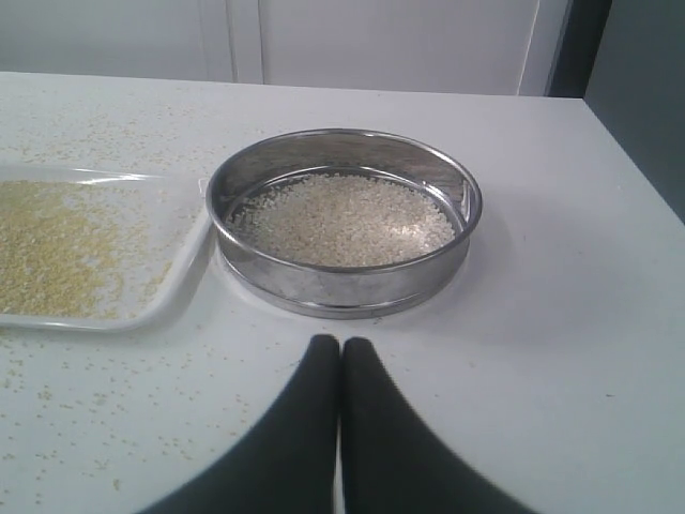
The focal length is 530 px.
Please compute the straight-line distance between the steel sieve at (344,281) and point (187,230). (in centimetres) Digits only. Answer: 16.4
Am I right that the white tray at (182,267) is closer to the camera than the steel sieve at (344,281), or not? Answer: No
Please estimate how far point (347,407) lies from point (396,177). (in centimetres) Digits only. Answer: 40.4
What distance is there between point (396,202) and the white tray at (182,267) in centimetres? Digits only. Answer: 18.5
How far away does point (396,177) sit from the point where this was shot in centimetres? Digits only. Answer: 48.3
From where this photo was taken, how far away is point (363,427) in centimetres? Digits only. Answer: 8.0
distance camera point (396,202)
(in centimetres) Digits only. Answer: 45.4
